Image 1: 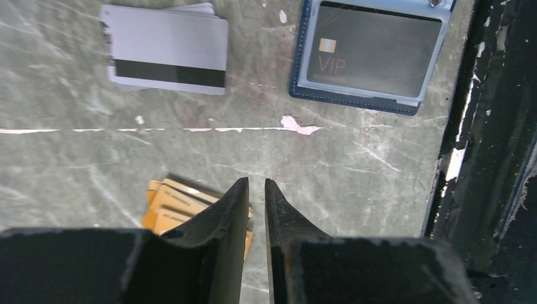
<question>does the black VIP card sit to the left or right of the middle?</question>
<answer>Right.</answer>
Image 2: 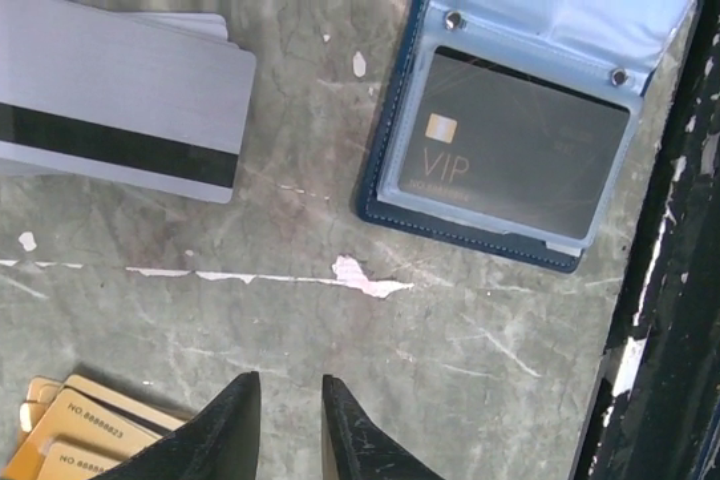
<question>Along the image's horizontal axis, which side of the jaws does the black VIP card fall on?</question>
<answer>Right.</answer>
